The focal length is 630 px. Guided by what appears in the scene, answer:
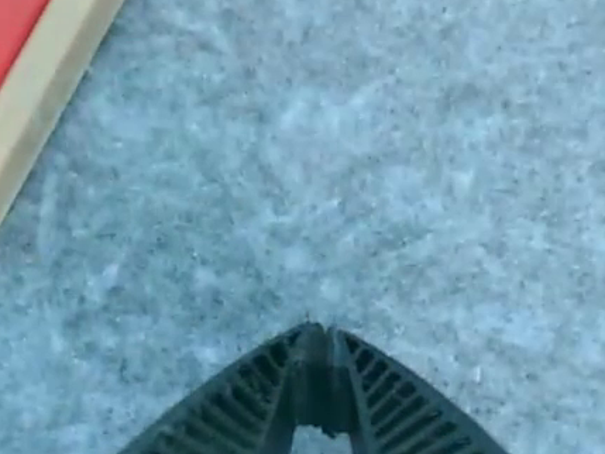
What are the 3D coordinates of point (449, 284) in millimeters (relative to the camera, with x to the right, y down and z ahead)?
(31, 12, 133)

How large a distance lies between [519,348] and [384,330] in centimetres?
2.8

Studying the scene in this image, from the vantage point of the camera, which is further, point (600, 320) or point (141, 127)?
point (141, 127)

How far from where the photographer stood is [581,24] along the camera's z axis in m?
0.136

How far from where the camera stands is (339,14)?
0.146 meters

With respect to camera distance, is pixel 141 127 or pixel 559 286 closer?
pixel 559 286

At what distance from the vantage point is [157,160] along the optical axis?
14.8 cm

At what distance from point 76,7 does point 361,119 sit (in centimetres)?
6.8

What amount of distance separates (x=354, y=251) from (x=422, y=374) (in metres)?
0.029

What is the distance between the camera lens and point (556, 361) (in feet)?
0.417

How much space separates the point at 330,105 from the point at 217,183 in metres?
0.031

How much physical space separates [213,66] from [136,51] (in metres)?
0.019

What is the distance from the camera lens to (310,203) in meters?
0.140

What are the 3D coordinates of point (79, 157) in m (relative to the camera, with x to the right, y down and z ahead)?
(-0.051, -0.016, 0.152)

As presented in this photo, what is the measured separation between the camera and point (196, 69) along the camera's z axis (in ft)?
0.491

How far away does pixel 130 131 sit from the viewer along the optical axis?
150 mm

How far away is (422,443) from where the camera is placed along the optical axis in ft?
0.302

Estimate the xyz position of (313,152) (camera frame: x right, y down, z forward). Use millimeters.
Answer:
(3, -16, 142)

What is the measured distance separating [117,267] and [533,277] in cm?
9.1

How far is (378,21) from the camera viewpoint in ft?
0.472
